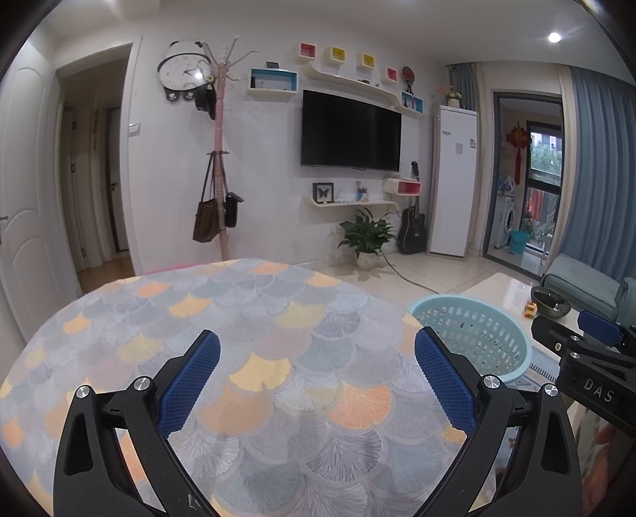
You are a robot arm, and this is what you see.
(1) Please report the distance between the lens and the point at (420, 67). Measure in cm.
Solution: 196.7 centimetres.
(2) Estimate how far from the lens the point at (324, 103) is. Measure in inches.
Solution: 64.2 inches.
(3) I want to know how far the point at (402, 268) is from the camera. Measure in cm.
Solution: 224.2 centimetres.
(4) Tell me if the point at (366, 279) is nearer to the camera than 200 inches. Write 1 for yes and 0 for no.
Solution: 1
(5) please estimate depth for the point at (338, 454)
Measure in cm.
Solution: 13.1 centimetres.
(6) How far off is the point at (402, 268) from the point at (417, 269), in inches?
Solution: 6.0 inches.
